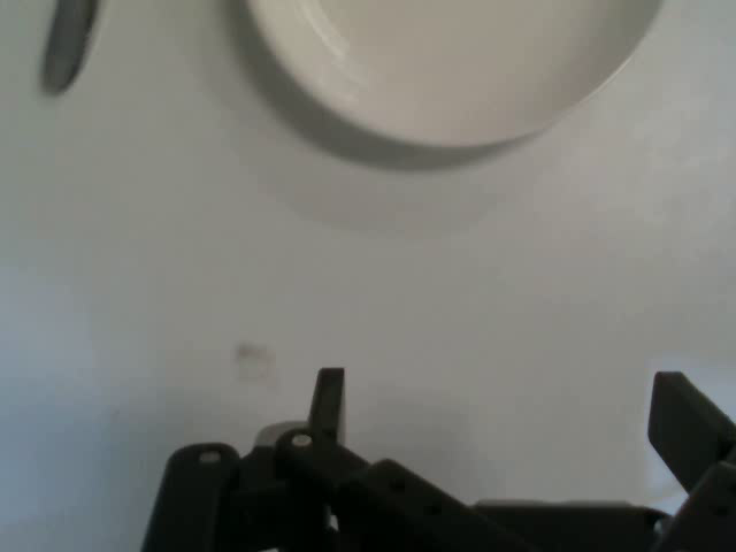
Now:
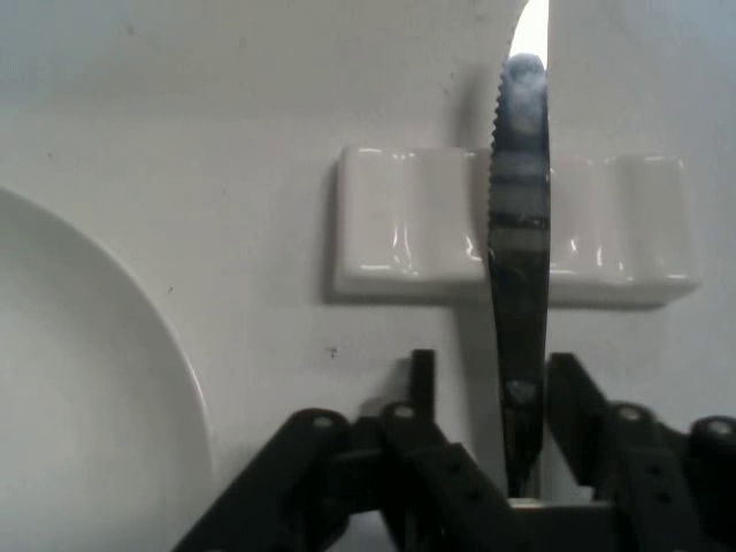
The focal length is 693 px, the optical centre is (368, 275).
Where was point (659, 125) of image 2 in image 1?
out of view
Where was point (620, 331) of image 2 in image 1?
out of view
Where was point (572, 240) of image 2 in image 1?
out of view
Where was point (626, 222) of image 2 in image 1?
out of view
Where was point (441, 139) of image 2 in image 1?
out of view
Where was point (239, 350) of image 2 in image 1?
out of view
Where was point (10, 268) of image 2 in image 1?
out of view
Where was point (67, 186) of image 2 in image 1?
out of view
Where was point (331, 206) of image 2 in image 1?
out of view
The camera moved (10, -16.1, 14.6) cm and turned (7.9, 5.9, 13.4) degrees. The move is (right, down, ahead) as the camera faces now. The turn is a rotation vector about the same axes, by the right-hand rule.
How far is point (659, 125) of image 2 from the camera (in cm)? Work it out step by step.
Same point in image 1: out of view, so can't triangulate
Depth ≈ 23.2 cm
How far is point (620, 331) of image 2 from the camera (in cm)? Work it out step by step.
Same point in image 1: out of view, so can't triangulate
Depth ≈ 21.9 cm
